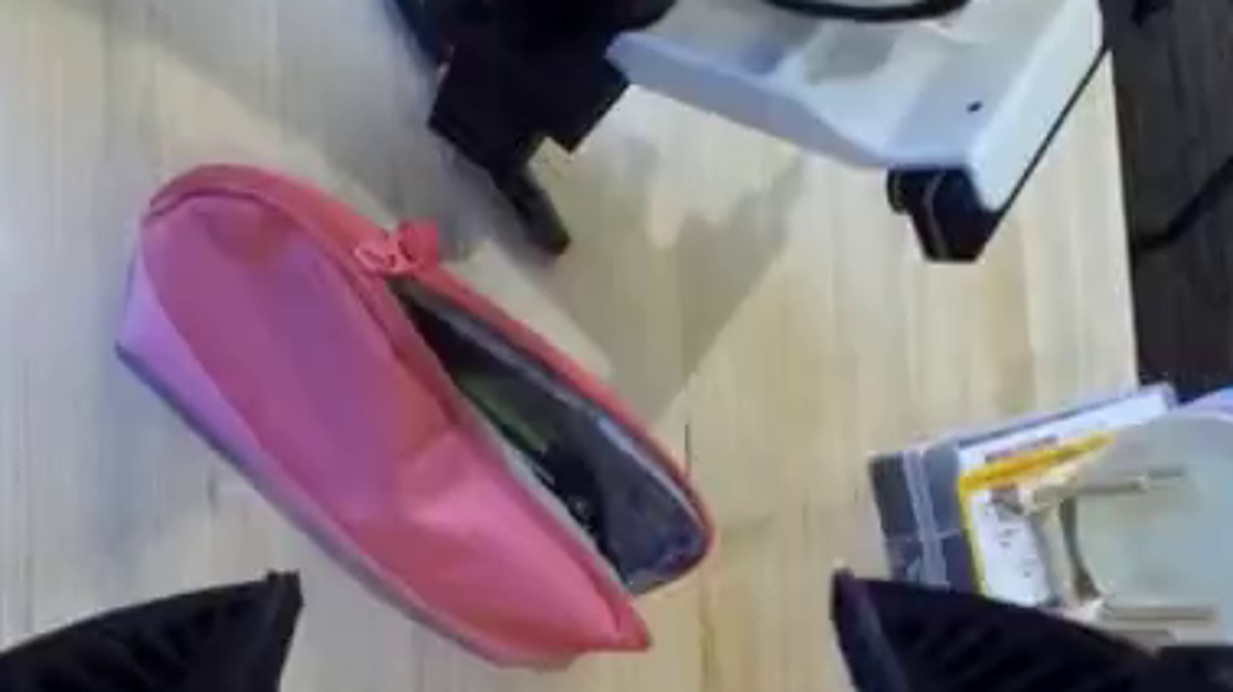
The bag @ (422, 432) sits 401 mm from the camera.
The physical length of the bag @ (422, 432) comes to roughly 228 mm.
